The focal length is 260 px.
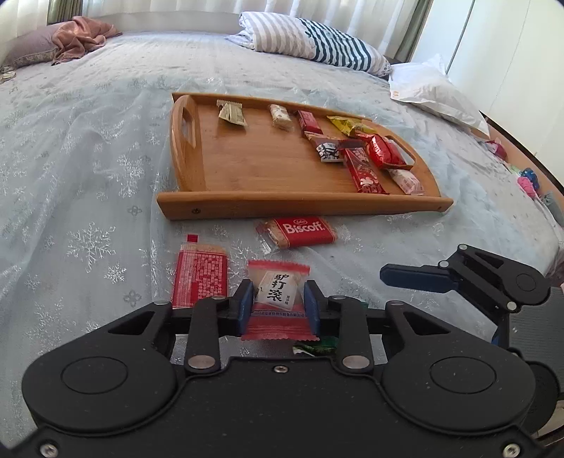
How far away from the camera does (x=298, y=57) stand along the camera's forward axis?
3.493ft

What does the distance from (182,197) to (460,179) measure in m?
0.524

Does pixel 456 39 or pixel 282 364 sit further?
pixel 456 39

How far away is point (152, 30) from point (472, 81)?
1851mm

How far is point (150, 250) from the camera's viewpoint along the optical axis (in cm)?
17.2

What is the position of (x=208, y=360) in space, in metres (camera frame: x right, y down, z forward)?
(-0.019, 0.036, 0.060)

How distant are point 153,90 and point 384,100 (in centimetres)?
78.4

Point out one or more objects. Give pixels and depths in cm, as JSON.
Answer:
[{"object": "bed", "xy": [87, 176], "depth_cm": 19.8}, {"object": "tray", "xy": [246, 203], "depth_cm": 21.0}]

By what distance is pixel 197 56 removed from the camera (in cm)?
66.6

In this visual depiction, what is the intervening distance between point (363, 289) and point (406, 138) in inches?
17.55

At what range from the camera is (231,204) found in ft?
0.681

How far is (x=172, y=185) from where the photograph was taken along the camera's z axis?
0.718 ft

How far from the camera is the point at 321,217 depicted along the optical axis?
242mm

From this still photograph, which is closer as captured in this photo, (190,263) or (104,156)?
(190,263)

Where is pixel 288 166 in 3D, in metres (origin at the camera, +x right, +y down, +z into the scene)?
(0.008, -0.063, 0.290)

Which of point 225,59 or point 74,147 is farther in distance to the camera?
point 225,59

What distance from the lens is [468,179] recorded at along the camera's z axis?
0.482m

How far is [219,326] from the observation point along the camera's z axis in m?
0.094
